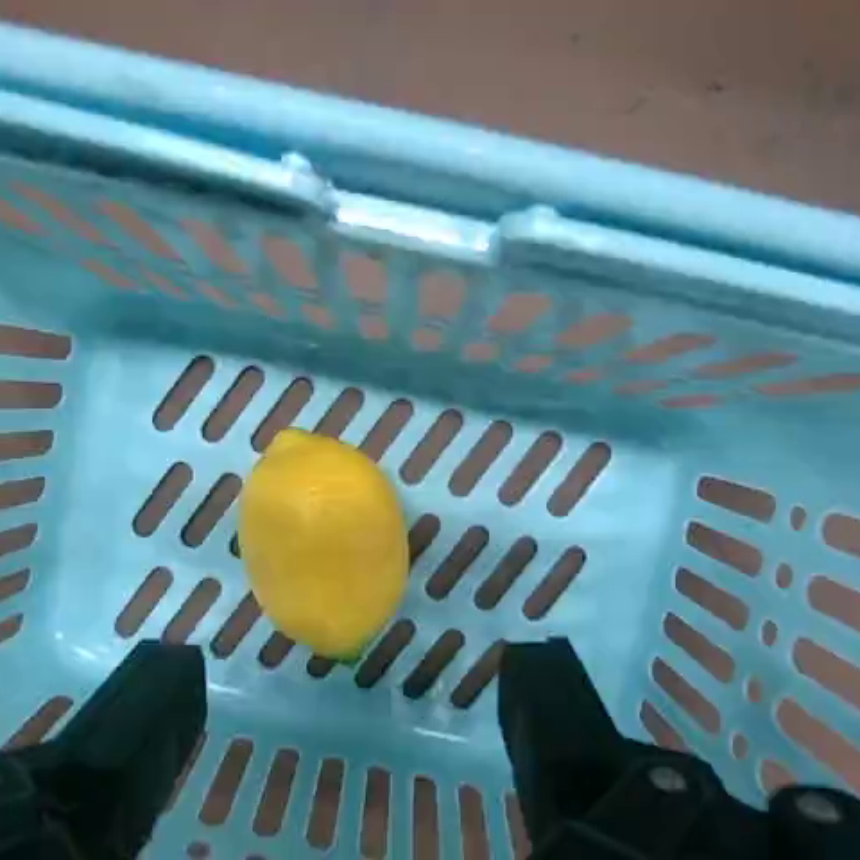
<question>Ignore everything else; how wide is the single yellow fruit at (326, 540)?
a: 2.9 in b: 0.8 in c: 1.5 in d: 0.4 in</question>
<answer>a</answer>
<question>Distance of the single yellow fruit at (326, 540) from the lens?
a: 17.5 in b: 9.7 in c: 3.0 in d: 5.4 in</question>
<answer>b</answer>
